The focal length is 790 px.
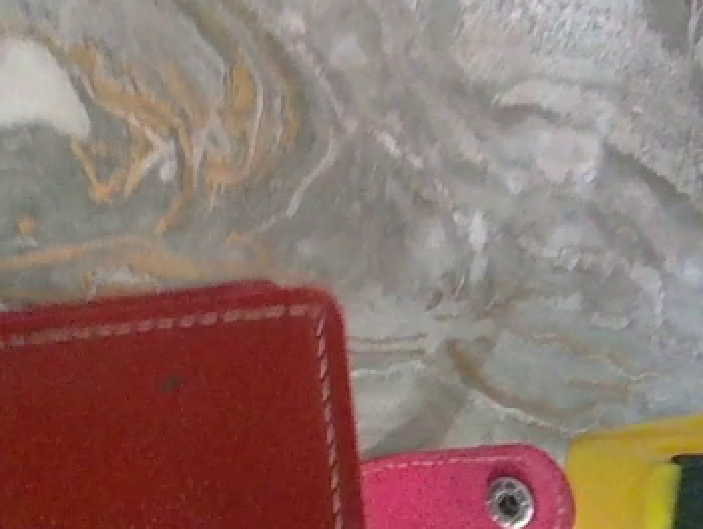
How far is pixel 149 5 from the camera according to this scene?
0.15m

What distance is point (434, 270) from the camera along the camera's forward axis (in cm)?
18.3

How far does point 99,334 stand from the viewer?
0.12 meters

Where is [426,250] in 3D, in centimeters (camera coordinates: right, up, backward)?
(1.7, 0.3, -18.2)

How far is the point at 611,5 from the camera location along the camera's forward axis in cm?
21.4

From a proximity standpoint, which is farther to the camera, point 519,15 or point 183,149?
point 519,15

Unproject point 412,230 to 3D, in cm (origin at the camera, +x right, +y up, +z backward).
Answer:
(1.4, 0.8, -18.0)

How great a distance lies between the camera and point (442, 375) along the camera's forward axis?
0.18 metres

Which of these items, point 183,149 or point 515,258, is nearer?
point 183,149

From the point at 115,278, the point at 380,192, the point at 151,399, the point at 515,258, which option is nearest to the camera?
the point at 151,399

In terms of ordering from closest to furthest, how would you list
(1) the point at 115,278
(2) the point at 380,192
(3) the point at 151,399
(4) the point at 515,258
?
(3) the point at 151,399 < (1) the point at 115,278 < (2) the point at 380,192 < (4) the point at 515,258

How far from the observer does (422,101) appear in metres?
0.18

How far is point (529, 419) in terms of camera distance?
0.20 m

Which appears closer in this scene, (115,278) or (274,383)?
(274,383)

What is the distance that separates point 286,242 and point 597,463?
0.251 ft

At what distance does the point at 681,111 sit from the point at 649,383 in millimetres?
79

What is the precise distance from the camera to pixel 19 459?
116 millimetres

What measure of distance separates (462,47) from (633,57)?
6.1 cm

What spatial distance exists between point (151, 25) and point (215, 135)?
0.03 meters

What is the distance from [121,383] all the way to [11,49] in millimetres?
64

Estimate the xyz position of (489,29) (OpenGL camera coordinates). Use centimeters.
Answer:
(3.4, 5.8, -19.2)

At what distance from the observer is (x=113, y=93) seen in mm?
145

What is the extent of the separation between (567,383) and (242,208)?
0.10m
